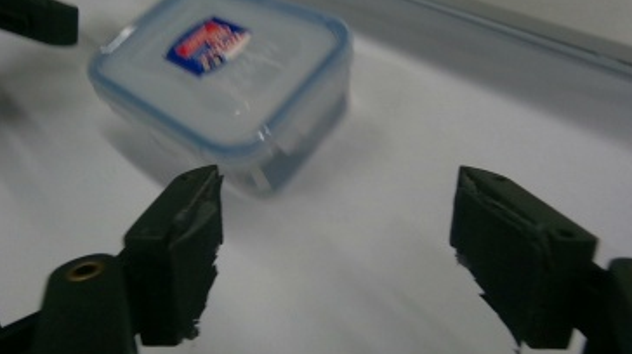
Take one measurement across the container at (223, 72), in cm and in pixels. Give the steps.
True size ≈ 12.1 cm
Edge pixels: (148, 12), (327, 132)
Size in pixels = √((327 - 148)² + (132 - 12)²) = 216 px
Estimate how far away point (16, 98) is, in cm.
27.9
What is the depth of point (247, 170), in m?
0.153
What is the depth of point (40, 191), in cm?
22.4
